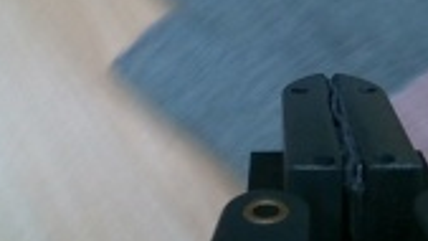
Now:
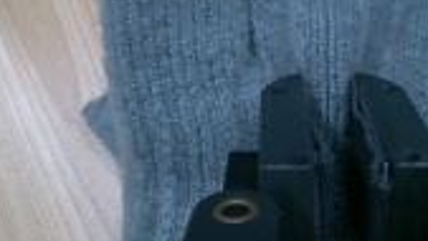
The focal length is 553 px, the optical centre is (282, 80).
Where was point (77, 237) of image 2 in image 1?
[121, 198]
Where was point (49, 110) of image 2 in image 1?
[75, 73]
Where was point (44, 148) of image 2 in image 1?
[74, 112]
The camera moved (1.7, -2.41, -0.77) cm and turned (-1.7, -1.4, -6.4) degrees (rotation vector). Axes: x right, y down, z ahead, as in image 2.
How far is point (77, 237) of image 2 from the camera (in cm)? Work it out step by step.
Same point in image 1: (121, 198)
Lens distortion: small
Corrected for the turn = (121, 198) rotated by (1.7, 1.4, 6.4) degrees = (125, 163)
Disparity in y = 163 - 237 = -74 px
Pixels from centre = 163 - 80 = 83 px
Depth = (focal length * move down - pixels from centre * move ahead) / disparity = (553 * (-2.41) - 83 * (-0.77)) / (-74) = (-1332.73 - (-63.91)) / (-74) = -1268.82 / (-74) = 17.1 cm
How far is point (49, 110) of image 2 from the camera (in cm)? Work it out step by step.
Same point in image 1: (75, 73)
Lens distortion: small
Corrected for the turn = (75, 73) rotated by (1.7, 1.4, 6.4) degrees = (93, 35)
Disparity in y = 35 - 110 = -75 px
Pixels from centre = 35 - 80 = -45 px
Depth = (focal length * move down - pixels from centre * move ahead) / disparity = (553 * (-2.41) - (-45) * (-0.77)) / (-75) = (-1332.73 - 34.65) / (-75) = -1367.38 / (-75) = 18.2 cm
